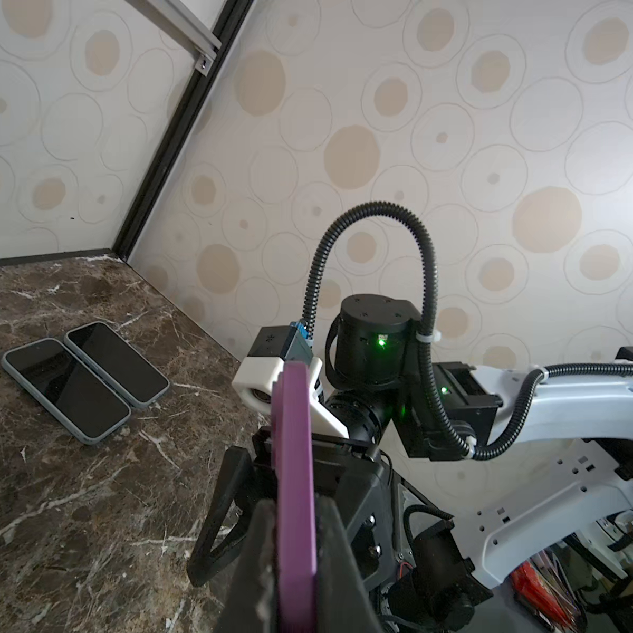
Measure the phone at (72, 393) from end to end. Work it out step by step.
Real span ≈ 15.1 cm
Endpoints: (22, 346), (112, 431)
Apparent span = sqrt((112 - 22)^2 + (431 - 346)^2) = 124 px
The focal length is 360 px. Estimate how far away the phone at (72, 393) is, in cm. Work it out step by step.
Distance = focal length * real span / apparent span = 360 * 15.1 / 124 = 43.8 cm
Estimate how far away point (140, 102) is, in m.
0.614
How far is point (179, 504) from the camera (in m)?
0.426
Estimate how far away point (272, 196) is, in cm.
71.6
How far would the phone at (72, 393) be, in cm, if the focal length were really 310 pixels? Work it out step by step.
Distance = focal length * real span / apparent span = 310 * 15.1 / 124 = 37.8 cm
